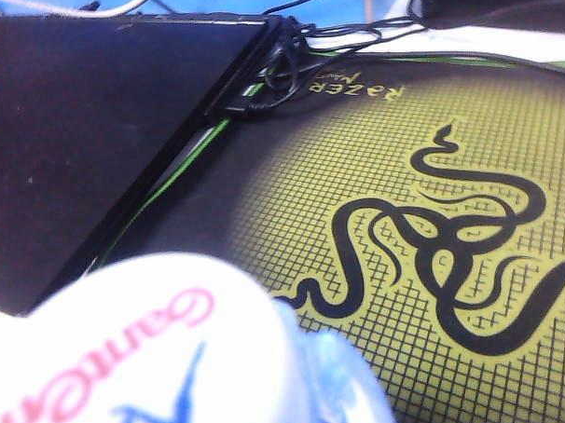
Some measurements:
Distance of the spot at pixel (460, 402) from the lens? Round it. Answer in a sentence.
The depth of the spot at pixel (460, 402) is 14 cm.
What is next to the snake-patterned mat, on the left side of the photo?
A flat, dark rectangular object that looks like a closed laptop is at the left side of the mat.
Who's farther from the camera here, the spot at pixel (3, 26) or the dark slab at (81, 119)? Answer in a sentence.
Of the two, the spot at pixel (3, 26) and the dark slab at (81, 119), the farther is the spot at pixel (3, 26).
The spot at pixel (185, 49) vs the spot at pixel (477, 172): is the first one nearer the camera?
no
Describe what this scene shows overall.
A black and yellow-green mat with a snake emblem and the word Razer covers much of the view, with a flat dark object at the left. Black cables lie bunched near the top. A rounded white object with red lettering and some bluish material beside it fill the near edge of the photo.
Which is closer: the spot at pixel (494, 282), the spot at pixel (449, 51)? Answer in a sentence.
The spot at pixel (494, 282) and the spot at pixel (449, 51) differ in depth, and the closer of them is the spot at pixel (494, 282).
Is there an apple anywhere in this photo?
No, there is no apple in view.
